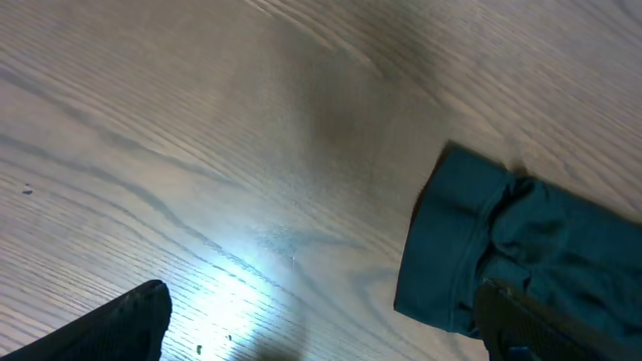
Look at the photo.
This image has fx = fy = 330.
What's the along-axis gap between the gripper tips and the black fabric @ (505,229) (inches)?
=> 9.3 inches
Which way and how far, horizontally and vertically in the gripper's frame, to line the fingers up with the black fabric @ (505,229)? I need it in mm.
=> right 207 millimeters; down 139 millimeters
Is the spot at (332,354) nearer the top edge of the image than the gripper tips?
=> no
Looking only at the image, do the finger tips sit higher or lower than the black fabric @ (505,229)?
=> lower
